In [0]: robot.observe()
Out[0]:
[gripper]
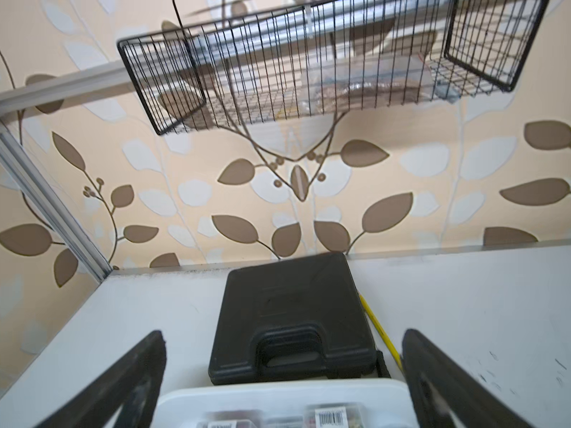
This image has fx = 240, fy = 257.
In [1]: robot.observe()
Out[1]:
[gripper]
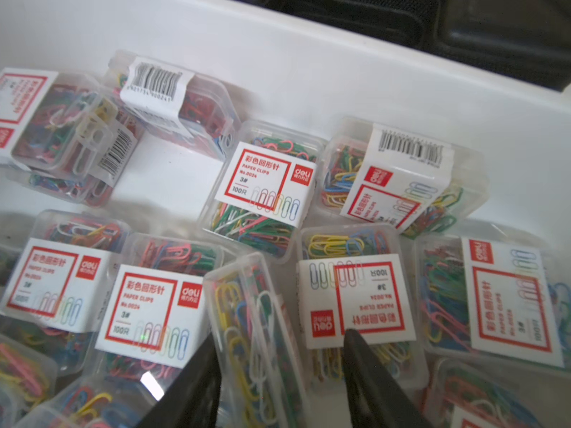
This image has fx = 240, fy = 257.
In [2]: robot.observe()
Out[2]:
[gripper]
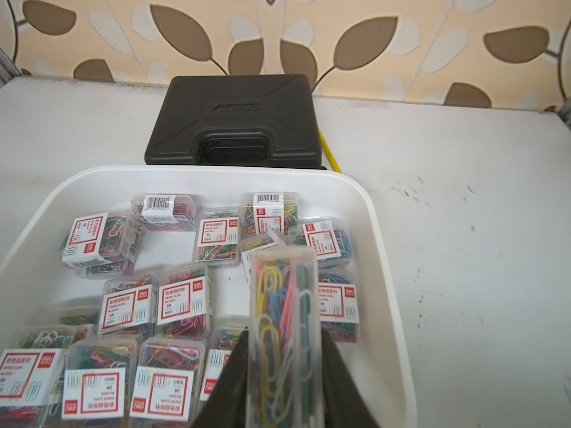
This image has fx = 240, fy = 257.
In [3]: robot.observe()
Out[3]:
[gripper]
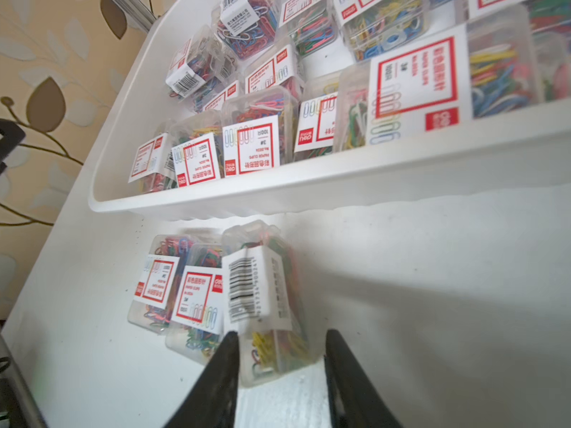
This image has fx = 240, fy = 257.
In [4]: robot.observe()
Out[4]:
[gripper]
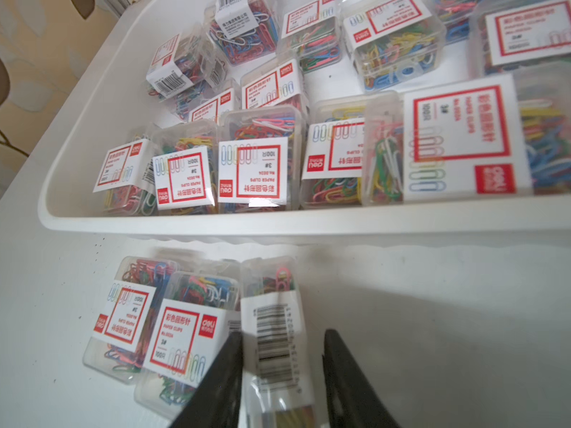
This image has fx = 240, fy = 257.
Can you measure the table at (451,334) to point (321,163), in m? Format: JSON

{"answer_m": 0.098}

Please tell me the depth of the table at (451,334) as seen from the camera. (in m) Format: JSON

{"answer_m": 0.110}

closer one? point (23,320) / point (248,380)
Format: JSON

{"answer": "point (248,380)"}

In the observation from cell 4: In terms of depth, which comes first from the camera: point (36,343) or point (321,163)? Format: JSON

{"answer": "point (321,163)"}

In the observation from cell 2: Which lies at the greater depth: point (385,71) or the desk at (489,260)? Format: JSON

{"answer": "point (385,71)"}

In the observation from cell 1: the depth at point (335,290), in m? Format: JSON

{"answer_m": 0.110}

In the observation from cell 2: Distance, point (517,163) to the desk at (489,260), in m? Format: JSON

{"answer_m": 0.199}

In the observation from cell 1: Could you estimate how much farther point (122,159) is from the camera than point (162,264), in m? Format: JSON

{"answer_m": 0.041}

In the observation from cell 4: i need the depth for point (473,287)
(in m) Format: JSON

{"answer_m": 0.113}

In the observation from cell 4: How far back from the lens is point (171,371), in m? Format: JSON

{"answer_m": 0.128}

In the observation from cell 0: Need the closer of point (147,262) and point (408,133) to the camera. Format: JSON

{"answer": "point (408,133)"}

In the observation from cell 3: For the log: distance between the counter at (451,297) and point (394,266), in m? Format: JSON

{"answer_m": 0.026}

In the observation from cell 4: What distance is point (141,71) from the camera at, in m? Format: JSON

{"answer_m": 0.246}

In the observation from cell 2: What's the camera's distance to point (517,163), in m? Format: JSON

{"answer_m": 0.396}

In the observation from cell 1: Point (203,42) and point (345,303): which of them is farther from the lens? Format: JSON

{"answer": "point (203,42)"}

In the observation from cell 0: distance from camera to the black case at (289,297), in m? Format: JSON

{"answer_m": 0.398}

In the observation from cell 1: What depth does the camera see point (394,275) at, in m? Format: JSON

{"answer_m": 0.111}

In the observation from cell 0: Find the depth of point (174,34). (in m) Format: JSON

{"answer_m": 0.360}

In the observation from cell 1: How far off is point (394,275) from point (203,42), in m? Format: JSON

{"answer_m": 0.151}

